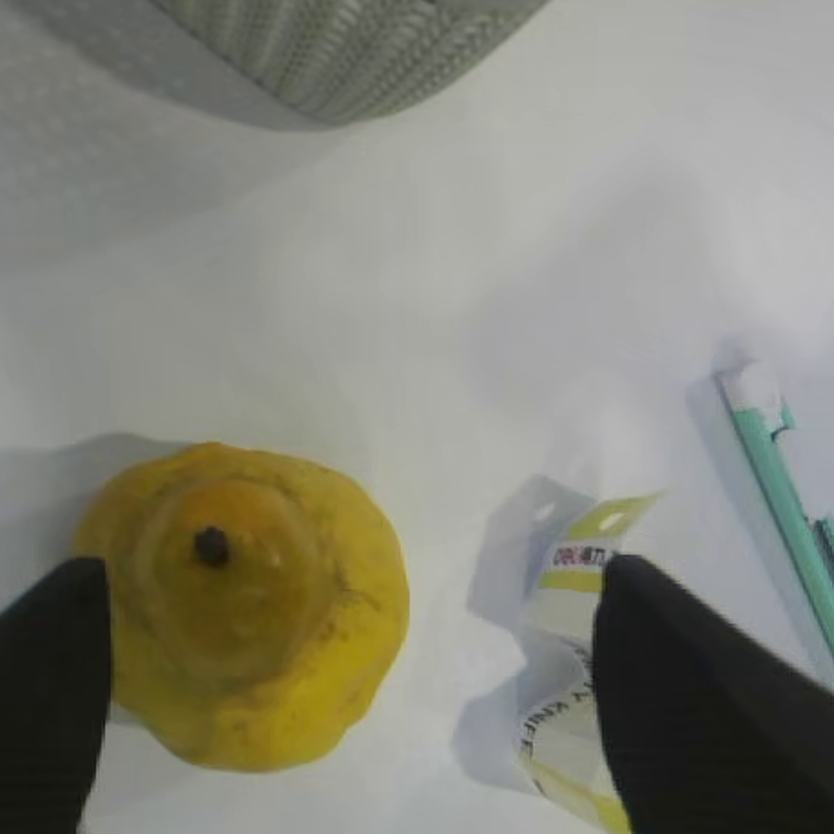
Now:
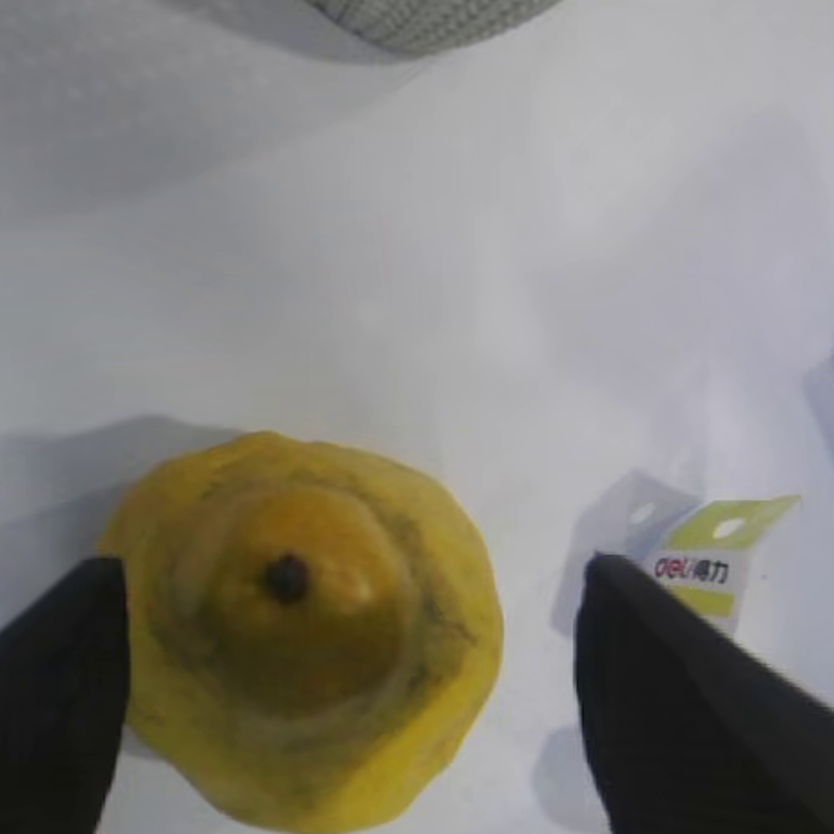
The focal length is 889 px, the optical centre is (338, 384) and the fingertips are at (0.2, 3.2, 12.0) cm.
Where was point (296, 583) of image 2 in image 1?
[219, 549]
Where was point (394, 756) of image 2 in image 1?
[312, 699]
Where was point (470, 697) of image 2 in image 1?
[376, 653]
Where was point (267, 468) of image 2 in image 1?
[209, 470]
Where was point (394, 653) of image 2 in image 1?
[300, 608]
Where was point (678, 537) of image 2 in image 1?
[574, 530]
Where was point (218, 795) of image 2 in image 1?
[174, 739]
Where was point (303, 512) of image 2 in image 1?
[228, 498]
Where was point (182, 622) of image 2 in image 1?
[137, 591]
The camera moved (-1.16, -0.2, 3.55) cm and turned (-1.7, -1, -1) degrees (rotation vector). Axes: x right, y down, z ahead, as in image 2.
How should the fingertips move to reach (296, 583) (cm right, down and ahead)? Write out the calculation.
Same point in image 1: (219, 549)
Lens distortion: small
Without the rotation = (219, 549) rotated by (1.7, 1, 1) degrees = (233, 520)
Parallax in x = 233 - 296 = -63 px
Pixels from centre = 233 - 338 = -105 px
Depth = (focal length · move right - pixels from centre · move ahead) / parallax = (889 · (-1.16) - (-105) · 3.55) / (-63) = (-1031.24 - (-372.75)) / (-63) = -658.49 / (-63) = 10.5 cm
Right of the camera = (x - centre x) · depth / focal length = (296 - 338) · 10.5 / 889 = -0.5 cm
Down from the camera = (y - centre y) · depth / focal length = (583 - 384) · 10.5 / 889 = 2.4 cm
From the fingertips = (right, down, depth) - fingertips = (-0.5, 2.4, 10.5) - (0.2, 3.2, 12.0) = (-0.7, -0.8, -1.5) cm
Is that point where the fingertips would close? maybe
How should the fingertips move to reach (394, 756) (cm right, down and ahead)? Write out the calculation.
Same point in image 1: (312, 699)
Lens distortion: small
Without the rotation = (312, 699) rotated by (1.7, 1, 1) degrees = (322, 669)
Parallax in y = 669 - 756 = -87 px
Pixels from centre = 669 - 384 = 285 px
Depth = (focal length · move down - pixels from centre · move ahead) / parallax = (889 · (-0.2) - 285 · 3.55) / (-87) = (-177.8 - 1011.75) / (-87) = -1189.55 / (-87) = 13.7 cm
Right of the camera = (x - centre x) · depth / focal length = (394 - 338) · 13.7 / 889 = 0.9 cm
Down from the camera = (y - centre y) · depth / focal length = (756 - 384) · 13.7 / 889 = 5.7 cm
From the fingertips = (right, down, depth) - fingertips = (0.9, 5.7, 13.7) - (0.2, 3.2, 12.0) = (0.7, 2.5, 1.7) cm
Is that point where the fingertips would close? no
